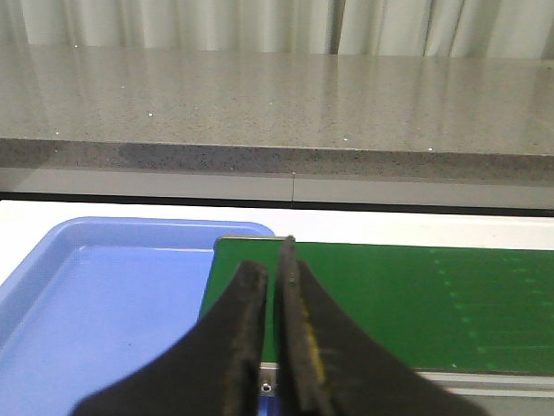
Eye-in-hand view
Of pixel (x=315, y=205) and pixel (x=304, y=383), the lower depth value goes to pixel (x=304, y=383).
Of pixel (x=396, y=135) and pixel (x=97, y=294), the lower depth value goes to pixel (x=97, y=294).
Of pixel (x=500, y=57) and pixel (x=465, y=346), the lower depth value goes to pixel (x=465, y=346).
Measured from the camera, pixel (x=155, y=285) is 19.1 inches away.
